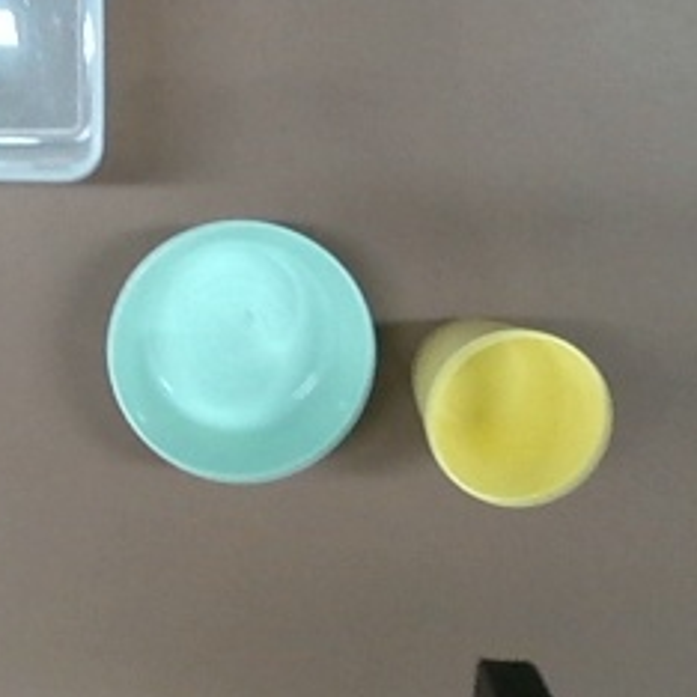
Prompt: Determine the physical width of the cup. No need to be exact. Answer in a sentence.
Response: Measured across, the cup comes to 0.08 meters.

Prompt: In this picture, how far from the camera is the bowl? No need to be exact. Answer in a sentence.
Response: Judging by eye, the bowl is 0.55 meters from the camera.

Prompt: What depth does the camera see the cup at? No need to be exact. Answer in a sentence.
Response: From the lens, the cup is about 0.52 meters away.

